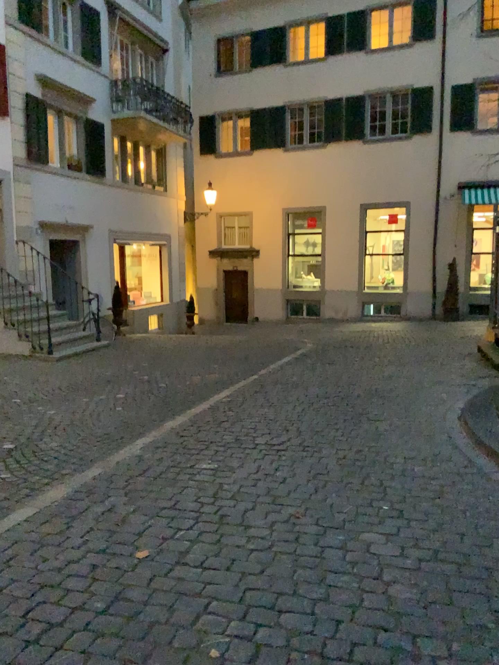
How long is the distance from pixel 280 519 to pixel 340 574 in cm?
65

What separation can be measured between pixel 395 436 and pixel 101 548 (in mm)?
2809

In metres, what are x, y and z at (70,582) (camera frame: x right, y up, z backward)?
(-0.82, -1.19, -2.54)

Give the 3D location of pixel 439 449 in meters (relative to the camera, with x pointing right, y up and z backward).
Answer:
(1.53, -1.00, -4.42)

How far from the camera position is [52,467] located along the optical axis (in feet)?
13.6

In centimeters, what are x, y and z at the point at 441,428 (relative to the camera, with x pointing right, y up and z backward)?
(174, -93, -494)

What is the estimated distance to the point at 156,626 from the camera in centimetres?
223

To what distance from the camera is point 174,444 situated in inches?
187

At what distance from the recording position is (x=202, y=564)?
270cm

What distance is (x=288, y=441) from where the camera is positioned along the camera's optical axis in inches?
187

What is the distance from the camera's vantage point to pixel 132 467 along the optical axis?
13.6ft

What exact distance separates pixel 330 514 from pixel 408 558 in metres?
0.61

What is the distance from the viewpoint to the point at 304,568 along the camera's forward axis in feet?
8.65

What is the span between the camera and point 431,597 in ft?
7.87

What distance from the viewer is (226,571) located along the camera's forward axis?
262 centimetres
